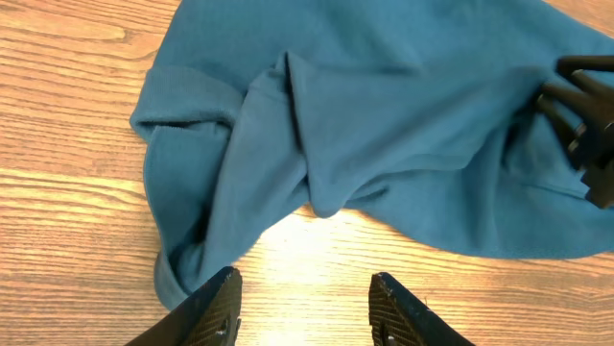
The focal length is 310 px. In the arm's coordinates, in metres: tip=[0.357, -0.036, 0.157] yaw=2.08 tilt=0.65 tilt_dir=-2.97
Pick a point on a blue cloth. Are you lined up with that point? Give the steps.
Blue cloth: at (333, 104)
Where the gripper would land if lowered straight down: (256, 245)
Error right in the picture ≈ 0.060 m
Error up in the picture ≈ 0.120 m
Picture right, in the arm's axes = (cos(yaw), sin(yaw)) = (cos(2.08), sin(2.08)) = (-0.487, 0.873)
Picture up, in the arm's axes = (-sin(yaw), cos(yaw)) = (-0.873, -0.487)
Move = error right · picture right + error up · picture up = 0.060 · (-0.487, 0.873) + 0.120 · (-0.873, -0.487) = (-0.134, -0.006) m
Goal = tip + move = (0.357, -0.036) + (-0.134, -0.006) = (0.223, -0.042) m
Length of the move = √((-0.134)² + (-0.006)²) = 0.134 m
Lined up (within 0.02 m)? 0.134 ≥ 0.02, so no
